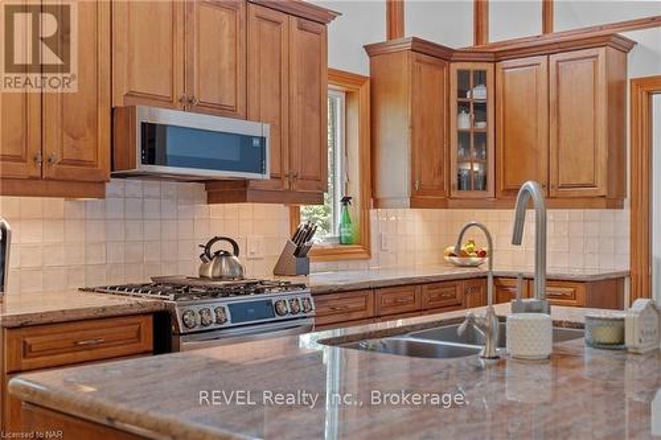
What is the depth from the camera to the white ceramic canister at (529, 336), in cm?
186.9
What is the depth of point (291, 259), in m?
4.469
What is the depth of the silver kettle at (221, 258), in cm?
384.0
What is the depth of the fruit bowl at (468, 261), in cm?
543.0
